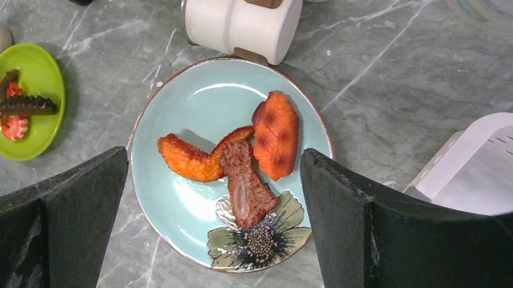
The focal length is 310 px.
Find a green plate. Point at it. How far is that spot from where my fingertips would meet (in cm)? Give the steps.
Where the fingertips would meet: pixel (213, 154), depth ≈ 14.9 cm
Green plate: pixel (24, 57), depth ≈ 40.7 cm
Forward = object depth − fingertip depth = 40.7 − 14.9 = 25.8 cm
Right of the fingertips ≈ -25.9 cm
Down from the fingertips ≈ -9.5 cm
Distance = √(forward² + right² + down²) = √(25.8² + (-25.9)² + (-9.5)²) = 37.8 cm
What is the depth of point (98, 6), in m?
0.38
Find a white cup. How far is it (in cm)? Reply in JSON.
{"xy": [239, 20], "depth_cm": 24.3}
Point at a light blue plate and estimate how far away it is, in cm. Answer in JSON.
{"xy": [203, 103], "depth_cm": 31.1}
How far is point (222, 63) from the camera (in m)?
0.29
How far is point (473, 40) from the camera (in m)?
0.24
